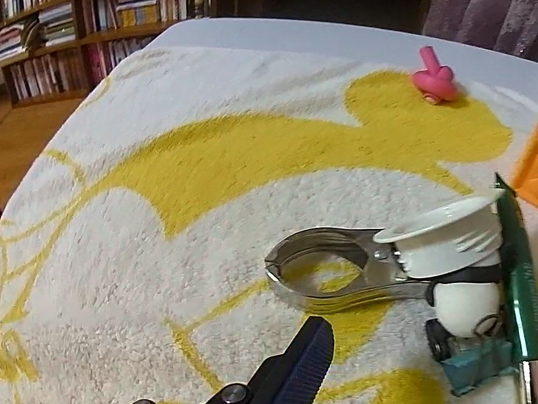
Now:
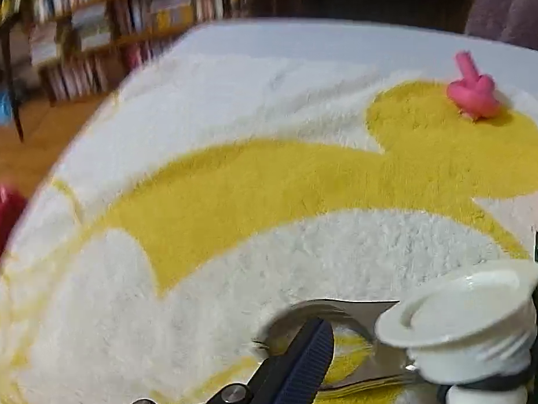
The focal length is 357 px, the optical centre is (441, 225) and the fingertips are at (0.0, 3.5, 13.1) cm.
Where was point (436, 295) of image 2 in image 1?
[417, 222]
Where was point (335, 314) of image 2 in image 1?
[333, 246]
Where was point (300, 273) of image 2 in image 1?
[299, 215]
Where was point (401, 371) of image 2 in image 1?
[391, 283]
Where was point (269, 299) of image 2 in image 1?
[272, 235]
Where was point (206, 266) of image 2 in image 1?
[211, 214]
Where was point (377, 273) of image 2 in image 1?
[364, 215]
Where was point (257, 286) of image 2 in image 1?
[261, 227]
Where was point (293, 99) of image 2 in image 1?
[278, 83]
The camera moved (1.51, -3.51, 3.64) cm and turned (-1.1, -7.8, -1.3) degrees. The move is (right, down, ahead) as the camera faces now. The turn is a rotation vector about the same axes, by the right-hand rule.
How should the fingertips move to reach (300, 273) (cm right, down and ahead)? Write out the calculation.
In image 1: (299, 215)
Lens distortion: small
Corrected for the turn = (299, 215) rotated by (1.1, 7.8, 1.3) degrees = (353, 206)
Parallax in y = 206 − 273 = -67 px
Pixels from centre = 206 − 225 = -19 px
Depth = (focal length × move down − pixels from centre × move ahead) / parallax = (357 × (-3.51) − (-19) × 3.64) / (-67) = (-1253.07 − (-69.16)) / (-67) = -1183.91 / (-67) = 17.7 cm
Right of the camera ≈ -7.4 cm
Down from the camera ≈ 2.5 cm
From the fingertips = (right, down, depth) − fingertips = (-7.4, 2.5, 17.7) − (0.0, 3.5, 13.1) = (-7.4, -1.0, 4.6) cm
Would the fingertips close on that exact spot? no
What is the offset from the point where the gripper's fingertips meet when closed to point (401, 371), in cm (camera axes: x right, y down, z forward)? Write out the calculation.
In image 1: (391, 283)
Lens distortion: too large to triangulate
Estimated depth ≈ 13.6 cm
Right of the camera ≈ -1.6 cm
Down from the camera ≈ 5.9 cm
From the fingertips = (right, down, depth) − fingertips = (-1.6, 5.9, 13.6) − (0.0, 3.5, 13.1) = (-1.6, 2.4, 0.5) cm
Would the fingertips close on that exact spot? no
